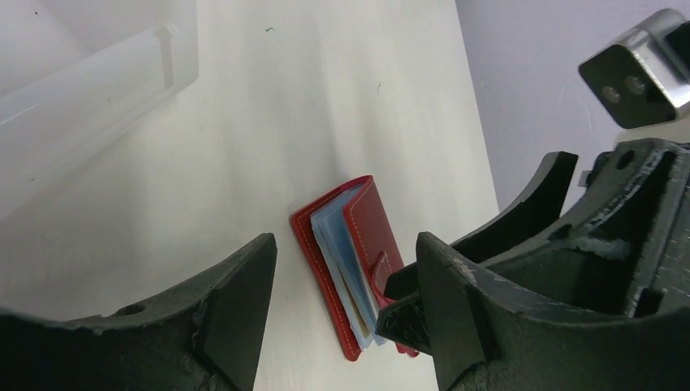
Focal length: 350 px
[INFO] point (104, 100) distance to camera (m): 0.11
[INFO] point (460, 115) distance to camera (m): 0.54
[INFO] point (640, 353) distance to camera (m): 0.04
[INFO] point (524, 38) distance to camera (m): 0.67
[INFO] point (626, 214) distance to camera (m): 0.12
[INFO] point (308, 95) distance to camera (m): 0.25
